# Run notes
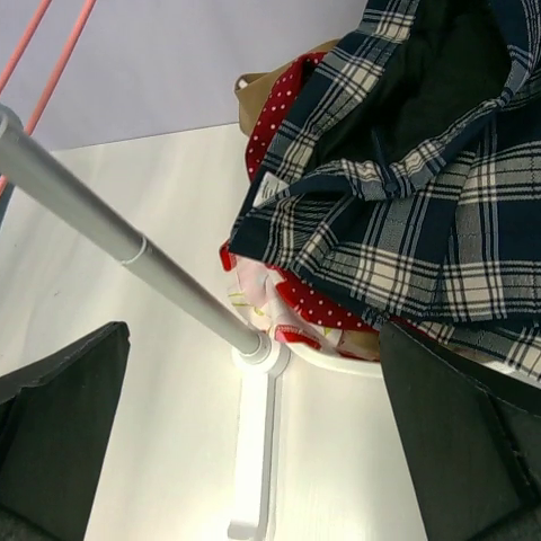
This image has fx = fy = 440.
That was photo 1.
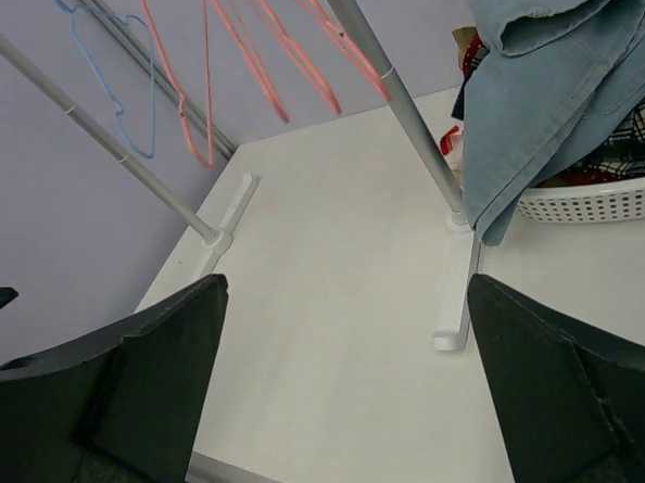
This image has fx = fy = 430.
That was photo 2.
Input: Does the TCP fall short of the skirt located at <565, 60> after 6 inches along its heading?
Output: yes
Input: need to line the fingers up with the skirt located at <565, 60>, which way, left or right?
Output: My answer: right.
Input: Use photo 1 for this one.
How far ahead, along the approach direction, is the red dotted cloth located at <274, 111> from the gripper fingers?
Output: Around 9.7 inches to go.
